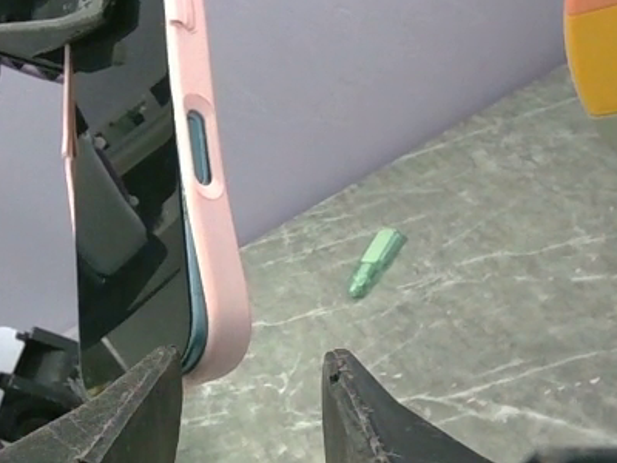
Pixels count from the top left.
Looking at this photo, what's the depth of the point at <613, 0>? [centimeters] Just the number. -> 45.5
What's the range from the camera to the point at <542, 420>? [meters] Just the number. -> 0.438
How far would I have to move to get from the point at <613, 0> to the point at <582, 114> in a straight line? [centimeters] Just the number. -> 25.7
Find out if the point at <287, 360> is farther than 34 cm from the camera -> Yes.
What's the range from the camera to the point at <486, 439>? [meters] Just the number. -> 0.445
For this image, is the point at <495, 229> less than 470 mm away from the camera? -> No.
